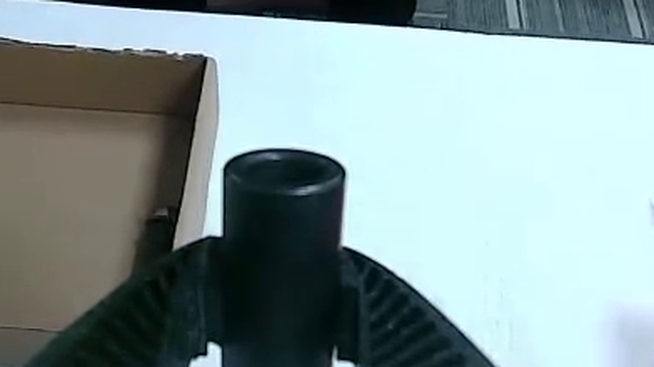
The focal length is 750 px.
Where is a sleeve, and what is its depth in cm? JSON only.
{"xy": [286, 207], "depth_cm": 12.9}
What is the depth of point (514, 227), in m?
0.39
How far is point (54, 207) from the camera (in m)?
0.39
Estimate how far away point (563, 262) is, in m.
0.38
